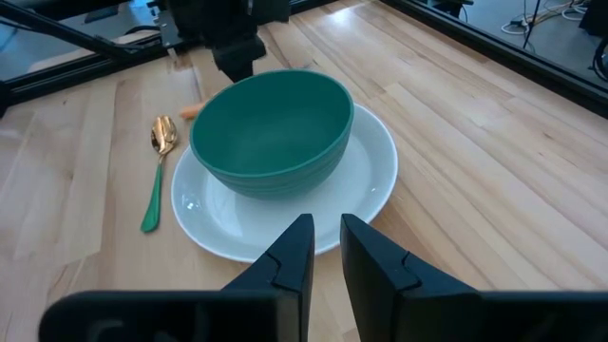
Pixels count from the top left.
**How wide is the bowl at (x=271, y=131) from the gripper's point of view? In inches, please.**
5.6 inches

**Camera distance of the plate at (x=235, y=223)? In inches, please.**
Its depth is about 11.6 inches.

